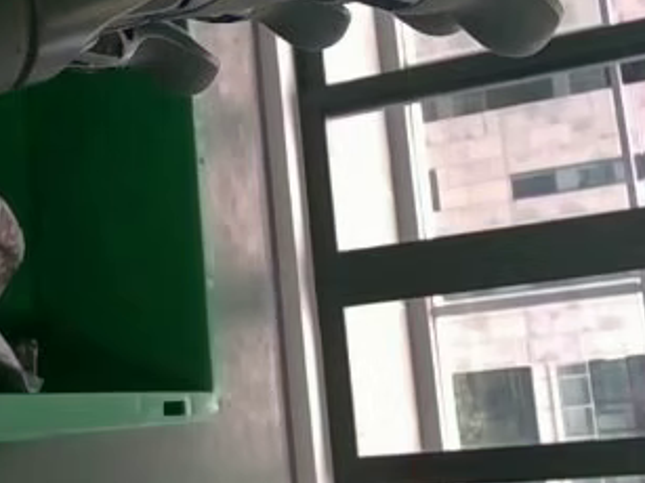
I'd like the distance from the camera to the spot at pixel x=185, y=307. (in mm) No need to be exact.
486 mm
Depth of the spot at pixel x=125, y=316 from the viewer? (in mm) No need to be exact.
493 mm
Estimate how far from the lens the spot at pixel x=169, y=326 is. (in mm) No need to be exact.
485 mm
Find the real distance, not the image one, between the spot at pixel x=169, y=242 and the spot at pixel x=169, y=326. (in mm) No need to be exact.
46 mm
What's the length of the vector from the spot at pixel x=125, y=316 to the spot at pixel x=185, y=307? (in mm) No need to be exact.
36 mm
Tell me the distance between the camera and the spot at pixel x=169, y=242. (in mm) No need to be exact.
494 mm
